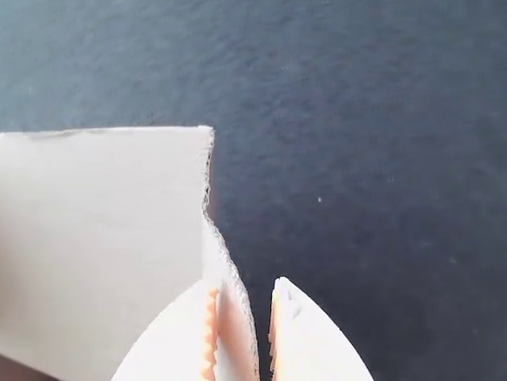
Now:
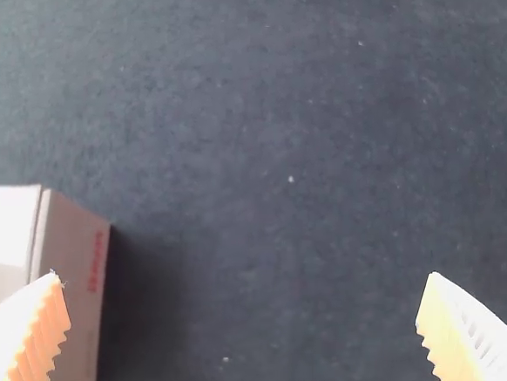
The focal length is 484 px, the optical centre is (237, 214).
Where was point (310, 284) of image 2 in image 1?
out of view
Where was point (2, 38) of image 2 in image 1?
[121, 81]
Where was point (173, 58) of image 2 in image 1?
[396, 201]
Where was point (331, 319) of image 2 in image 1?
out of view
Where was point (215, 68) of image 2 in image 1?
[450, 232]
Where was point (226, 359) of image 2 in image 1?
out of view
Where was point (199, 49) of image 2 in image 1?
[431, 194]
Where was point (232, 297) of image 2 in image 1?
out of view
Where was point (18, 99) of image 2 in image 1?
hidden
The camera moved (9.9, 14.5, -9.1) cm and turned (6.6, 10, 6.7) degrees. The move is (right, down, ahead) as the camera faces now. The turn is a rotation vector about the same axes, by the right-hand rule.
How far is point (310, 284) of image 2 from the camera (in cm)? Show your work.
Match in image 1: out of view, so can't triangulate
Depth by eye ≈ 30.9 cm
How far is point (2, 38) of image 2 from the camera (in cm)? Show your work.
Match in image 1: (121, 81)
Lens distortion: too large to triangulate
Depth by eye ≈ 43.4 cm
